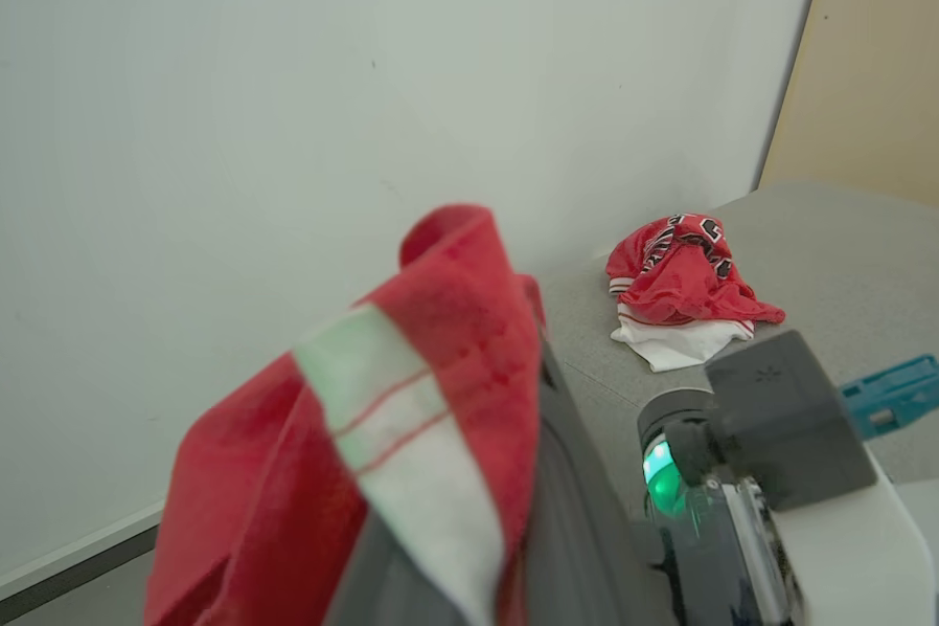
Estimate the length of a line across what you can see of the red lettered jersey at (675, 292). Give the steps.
Real size: about 14.5 cm
Endpoints: (617, 324), (734, 262)
Size in the image = sqrt((734 - 617)^2 + (324 - 262)^2) = 132 px
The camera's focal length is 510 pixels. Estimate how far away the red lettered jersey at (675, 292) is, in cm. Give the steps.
Distance = focal length * real size / size in the image = 510 * 14.5 / 132 = 56.0 cm
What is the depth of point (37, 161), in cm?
45.7
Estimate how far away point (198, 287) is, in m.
0.599
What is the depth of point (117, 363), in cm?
56.6
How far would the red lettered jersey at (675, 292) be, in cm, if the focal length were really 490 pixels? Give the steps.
Distance = focal length * real size / size in the image = 490 * 14.5 / 132 = 53.8 cm
